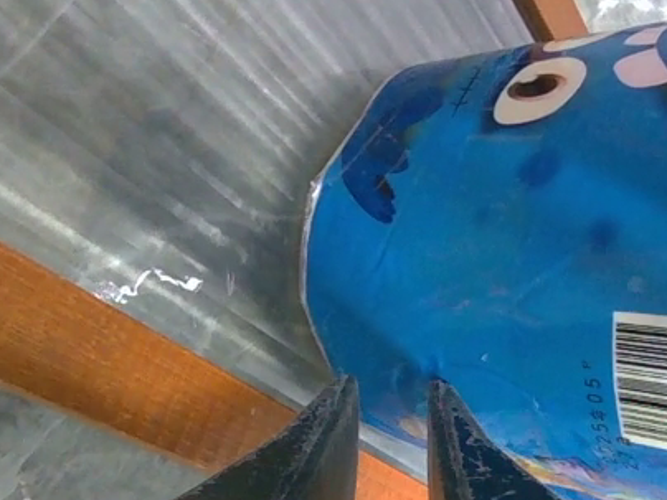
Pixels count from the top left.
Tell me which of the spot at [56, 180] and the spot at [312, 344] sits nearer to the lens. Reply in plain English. When the spot at [56, 180] and the spot at [312, 344] are compared by distance to the camera, the closer is the spot at [56, 180].
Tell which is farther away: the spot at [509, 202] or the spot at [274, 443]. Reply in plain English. Comparing how far the spot at [509, 202] and the spot at [274, 443] are from the camera, the farther is the spot at [509, 202].
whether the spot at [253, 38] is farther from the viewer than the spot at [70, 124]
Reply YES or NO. YES
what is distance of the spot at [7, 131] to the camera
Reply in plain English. Looking through the camera, the spot at [7, 131] is about 14.1 centimeters away.
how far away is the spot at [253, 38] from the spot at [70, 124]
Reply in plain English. The Euclidean distance from the spot at [70, 124] to the spot at [253, 38] measures 5.0 centimeters.
